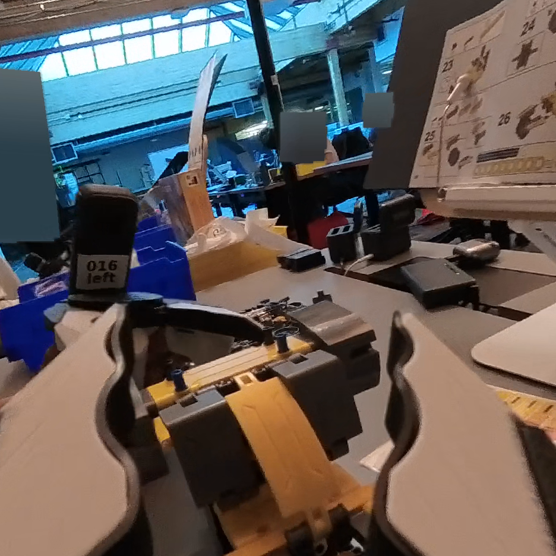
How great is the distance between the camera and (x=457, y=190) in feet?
1.198

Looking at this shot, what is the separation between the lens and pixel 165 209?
1.399 m

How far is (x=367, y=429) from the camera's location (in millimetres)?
342

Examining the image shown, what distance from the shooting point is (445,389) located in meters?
0.097

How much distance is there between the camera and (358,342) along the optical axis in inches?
8.33

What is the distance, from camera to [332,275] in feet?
2.613

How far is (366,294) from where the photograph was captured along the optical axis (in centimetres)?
65.9

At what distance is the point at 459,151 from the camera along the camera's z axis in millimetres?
397
